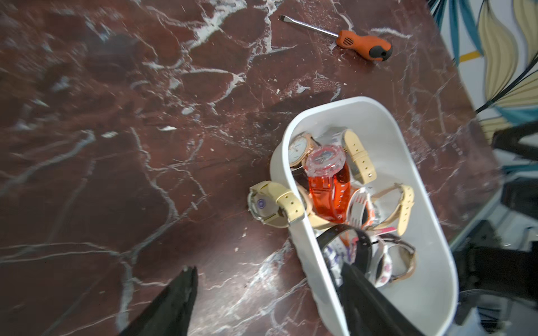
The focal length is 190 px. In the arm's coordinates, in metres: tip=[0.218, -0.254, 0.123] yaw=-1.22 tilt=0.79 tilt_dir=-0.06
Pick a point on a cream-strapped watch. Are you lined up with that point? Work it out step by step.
Cream-strapped watch: at (284, 210)
Going straight down, the gripper lands at: (228, 244)
Offset right in the image: about 0.028 m
Offset up in the image: about 0.030 m
Image right, in the arm's axes = (cos(yaw), sin(yaw)) = (cos(-1.22), sin(-1.22)) = (0.344, -0.939)
Image up, in the arm's axes = (-sin(yaw), cos(yaw)) = (0.939, 0.344)
Move = offset right * image right + offset up * image up = 0.028 * (0.344, -0.939) + 0.030 * (0.939, 0.344) = (0.038, -0.016) m
Target = tip + move = (0.218, -0.254) + (0.038, -0.016) = (0.256, -0.270) m
Length of the move = sqrt(0.038^2 + (-0.016)^2) = 0.041 m
Lined up (within 0.02 m)? 0.041 >= 0.02, so no
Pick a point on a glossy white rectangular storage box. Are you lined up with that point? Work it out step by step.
Glossy white rectangular storage box: at (424, 295)
Going straight down, the gripper lands at: (228, 244)
Offset right in the image: about 0.232 m
Offset up in the image: about -0.062 m
Image right, in the arm's axes = (cos(yaw), sin(yaw)) = (cos(-1.22), sin(-1.22)) = (0.344, -0.939)
Image up, in the arm's axes = (-sin(yaw), cos(yaw)) = (0.939, 0.344)
Move = offset right * image right + offset up * image up = 0.232 * (0.344, -0.939) + (-0.062) * (0.939, 0.344) = (0.022, -0.239) m
Target = tip + move = (0.218, -0.254) + (0.022, -0.239) = (0.240, -0.493) m
Length of the move = sqrt(0.022^2 + (-0.239)^2) = 0.240 m
Lined up (within 0.02 m)? 0.240 >= 0.02, so no
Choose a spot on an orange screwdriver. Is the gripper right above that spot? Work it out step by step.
Orange screwdriver: at (370, 47)
Going straight down, the gripper lands at: (228, 244)
Offset right in the image: about 0.212 m
Offset up in the image: about 0.277 m
Image right, in the arm's axes = (cos(yaw), sin(yaw)) = (cos(-1.22), sin(-1.22)) = (0.344, -0.939)
Image up, in the arm's axes = (-sin(yaw), cos(yaw)) = (0.939, 0.344)
Move = offset right * image right + offset up * image up = 0.212 * (0.344, -0.939) + 0.277 * (0.939, 0.344) = (0.333, -0.104) m
Target = tip + move = (0.218, -0.254) + (0.333, -0.104) = (0.551, -0.358) m
Length of the move = sqrt(0.333^2 + (-0.104)^2) = 0.349 m
Lined up (within 0.02 m)? 0.349 >= 0.02, so no
